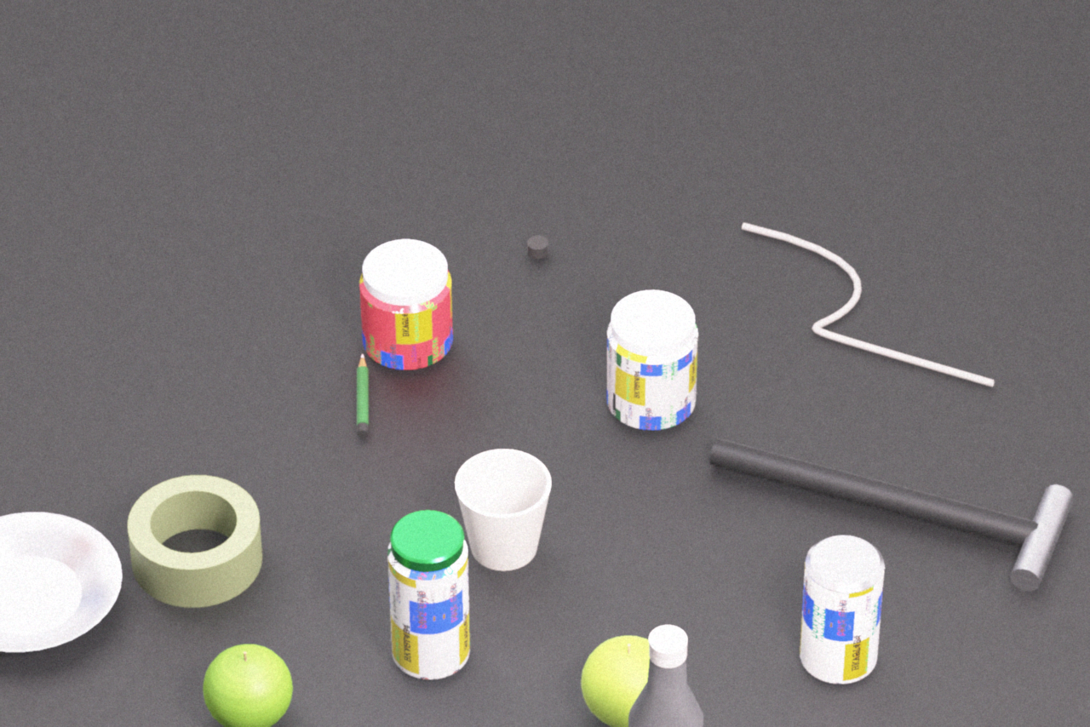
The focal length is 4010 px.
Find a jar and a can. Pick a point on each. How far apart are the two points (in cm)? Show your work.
Jar: pixel (651, 360), depth ≈ 358.1 cm
Can: pixel (841, 609), depth ≈ 335.1 cm
Offset across the image ≈ 25.9 cm
Depth offset = 358.1 − 335.1 = 23.0 cm
Distance = √(offset across the image² + depth offset²) = √(25.9² + 23.0²) = 34.6 cm
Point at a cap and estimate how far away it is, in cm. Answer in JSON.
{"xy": [537, 247], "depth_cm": 380.9}
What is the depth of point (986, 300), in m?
3.771
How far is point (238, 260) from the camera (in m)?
3.815
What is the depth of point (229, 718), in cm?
334.6
